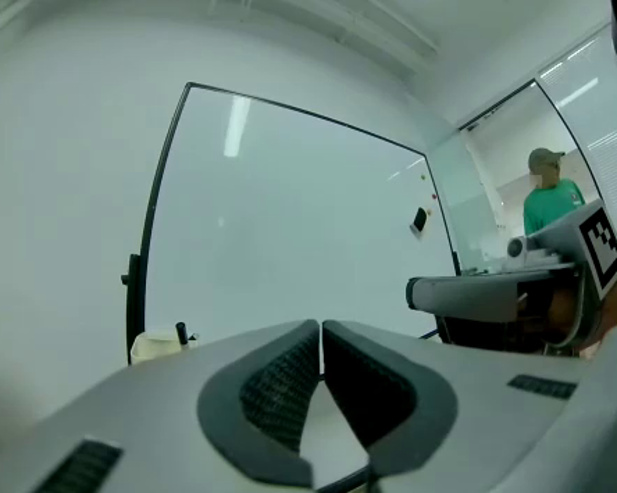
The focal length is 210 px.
Prompt: Distance of the whiteboard marker at (182, 333) relative to the spot at pixel (414, 88) (cm)? Round it.
Response: 296cm.

Prompt: Is the pale holder at (156, 345) nearer the camera than the spot at pixel (305, 77) is?
Response: Yes.

Prompt: What's the depth of the spot at pixel (252, 207) in this frame (cm)? Round it.
Response: 51cm.

Prompt: distance camera the spot at pixel (249, 156)
Measure in cm. Round it.
Response: 53cm.

Prompt: Range to the whiteboard marker at (182, 333) (cm)? Round it.
Response: 29cm.

Prompt: The spot at pixel (414, 88) is how far from the camera (cm)? Round it.
Response: 189cm.

Prompt: Tell me the distance from the viewpoint to the spot at pixel (242, 321). Measure in cm. Round it.
Response: 45cm.

